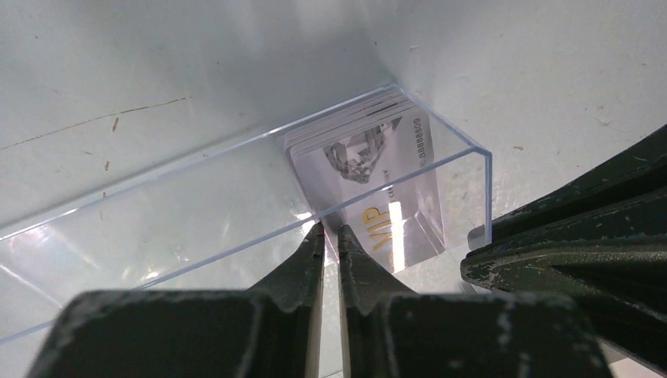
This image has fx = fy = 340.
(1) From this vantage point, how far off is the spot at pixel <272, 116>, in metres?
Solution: 0.140 metres
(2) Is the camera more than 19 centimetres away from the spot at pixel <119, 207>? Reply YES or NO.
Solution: NO
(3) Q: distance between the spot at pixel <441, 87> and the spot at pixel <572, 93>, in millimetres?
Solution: 76 millimetres
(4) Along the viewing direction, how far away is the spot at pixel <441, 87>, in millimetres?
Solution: 152 millimetres
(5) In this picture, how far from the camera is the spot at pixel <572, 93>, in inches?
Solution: 6.8 inches
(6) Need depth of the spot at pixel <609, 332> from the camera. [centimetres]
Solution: 10.9 centimetres
